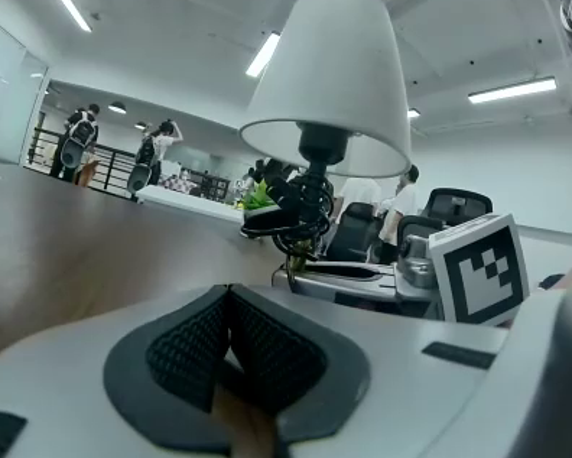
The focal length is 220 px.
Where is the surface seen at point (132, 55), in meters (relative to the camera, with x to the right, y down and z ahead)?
(-2.961, -3.508, 2.778)

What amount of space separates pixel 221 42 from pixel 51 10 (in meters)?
3.472

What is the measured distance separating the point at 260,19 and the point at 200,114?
2.274 metres

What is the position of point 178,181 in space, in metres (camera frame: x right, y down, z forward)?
(-1.620, -0.700, 2.982)

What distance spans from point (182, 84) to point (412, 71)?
436.4 centimetres

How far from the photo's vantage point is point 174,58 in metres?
3.191

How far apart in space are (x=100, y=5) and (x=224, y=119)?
11.811 feet

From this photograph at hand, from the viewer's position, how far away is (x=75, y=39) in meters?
1.991

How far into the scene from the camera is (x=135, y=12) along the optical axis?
2.067m

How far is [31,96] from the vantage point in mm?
1736

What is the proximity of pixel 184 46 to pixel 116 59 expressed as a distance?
151.0 centimetres

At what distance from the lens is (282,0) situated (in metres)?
2.075

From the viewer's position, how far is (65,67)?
2133 millimetres

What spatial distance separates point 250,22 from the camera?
2.551 metres

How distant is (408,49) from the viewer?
8.306 feet

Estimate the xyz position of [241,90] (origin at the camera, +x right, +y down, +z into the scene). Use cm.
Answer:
(-83.1, -301.1, 408.1)

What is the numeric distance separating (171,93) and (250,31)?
2076mm

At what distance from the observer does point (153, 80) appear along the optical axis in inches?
126.43
